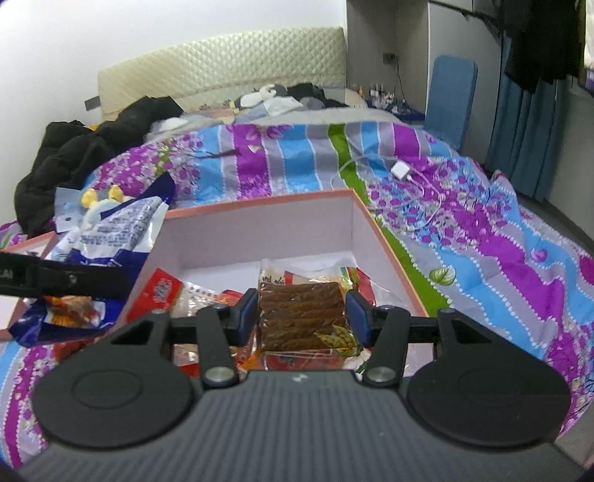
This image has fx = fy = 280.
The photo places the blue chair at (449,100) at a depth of 1332 mm.
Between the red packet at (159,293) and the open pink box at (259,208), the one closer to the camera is the red packet.
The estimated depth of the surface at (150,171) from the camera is 607 mm.
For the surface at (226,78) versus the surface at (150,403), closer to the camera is the surface at (150,403).
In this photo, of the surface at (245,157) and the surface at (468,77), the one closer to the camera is the surface at (245,157).
